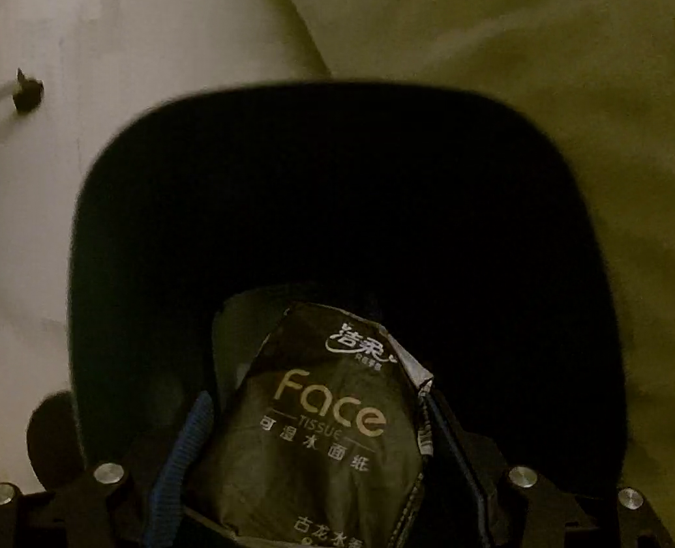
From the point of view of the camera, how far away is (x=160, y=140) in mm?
141

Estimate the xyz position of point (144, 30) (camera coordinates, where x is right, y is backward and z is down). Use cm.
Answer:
(-28.1, -47.0, -37.0)

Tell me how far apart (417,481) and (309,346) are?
0.048 metres

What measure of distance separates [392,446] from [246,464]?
37 millimetres

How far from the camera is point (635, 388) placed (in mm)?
148

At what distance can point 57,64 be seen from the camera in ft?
1.412

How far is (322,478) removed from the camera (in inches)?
3.34

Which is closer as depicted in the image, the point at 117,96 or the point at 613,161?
the point at 613,161

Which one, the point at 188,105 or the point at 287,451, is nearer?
the point at 287,451

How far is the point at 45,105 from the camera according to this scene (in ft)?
1.348

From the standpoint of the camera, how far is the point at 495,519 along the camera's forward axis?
65mm

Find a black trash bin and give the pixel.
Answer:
(121, 225)

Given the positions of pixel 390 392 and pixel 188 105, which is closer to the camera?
pixel 390 392

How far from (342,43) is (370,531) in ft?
1.279

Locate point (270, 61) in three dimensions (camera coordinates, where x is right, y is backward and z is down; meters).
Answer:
(-0.086, -0.483, -0.288)

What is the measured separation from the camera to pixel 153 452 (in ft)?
0.252

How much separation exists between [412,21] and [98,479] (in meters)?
0.295

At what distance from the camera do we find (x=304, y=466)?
87 mm
